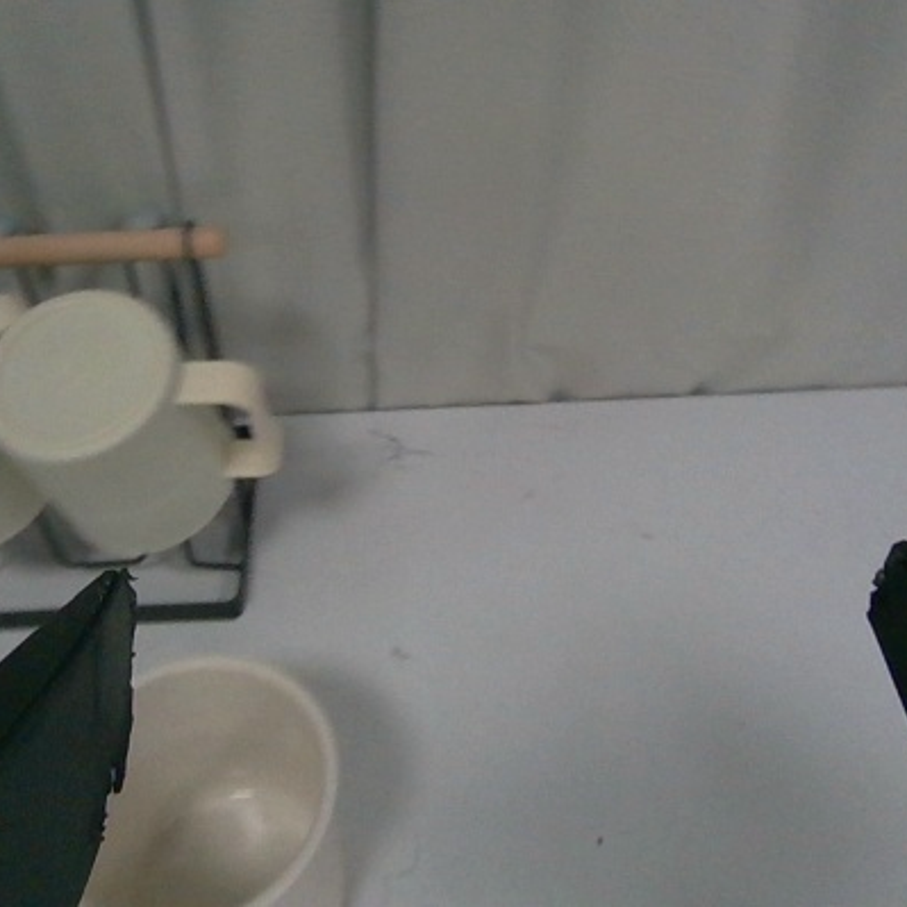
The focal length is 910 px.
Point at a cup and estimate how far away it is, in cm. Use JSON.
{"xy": [92, 401], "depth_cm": 33.0}
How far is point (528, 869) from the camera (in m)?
0.342
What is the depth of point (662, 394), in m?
0.554
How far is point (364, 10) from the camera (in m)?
0.380
